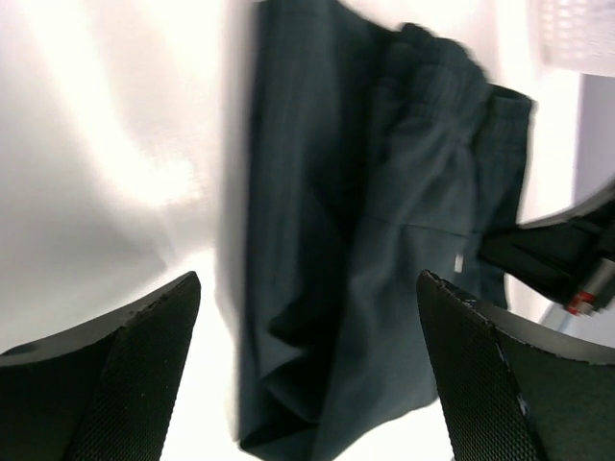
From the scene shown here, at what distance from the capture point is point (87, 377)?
0.074m

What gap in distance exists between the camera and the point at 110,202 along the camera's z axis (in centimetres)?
13.1

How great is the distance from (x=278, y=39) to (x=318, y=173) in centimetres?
6.1

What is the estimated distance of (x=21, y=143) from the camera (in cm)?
11.1

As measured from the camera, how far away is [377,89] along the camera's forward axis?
0.186m

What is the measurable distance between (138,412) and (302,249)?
0.100 metres

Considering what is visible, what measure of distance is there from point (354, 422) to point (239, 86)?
0.543 ft

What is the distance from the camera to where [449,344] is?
108 mm

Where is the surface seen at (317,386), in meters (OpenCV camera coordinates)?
(0.011, 0.078, 0.183)

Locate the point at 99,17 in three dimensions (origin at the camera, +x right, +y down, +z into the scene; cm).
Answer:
(-6.3, -6.9, 11.8)

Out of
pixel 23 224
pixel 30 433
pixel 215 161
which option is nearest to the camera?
pixel 30 433

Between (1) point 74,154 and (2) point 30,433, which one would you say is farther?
(1) point 74,154

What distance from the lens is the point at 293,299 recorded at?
0.178 meters

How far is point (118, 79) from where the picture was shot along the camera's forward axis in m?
0.125

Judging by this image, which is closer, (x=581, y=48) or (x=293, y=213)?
(x=293, y=213)

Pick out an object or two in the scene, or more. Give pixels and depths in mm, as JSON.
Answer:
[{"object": "dark shorts", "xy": [384, 192], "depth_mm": 179}]

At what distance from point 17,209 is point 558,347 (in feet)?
0.483

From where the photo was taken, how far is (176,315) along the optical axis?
0.121 m
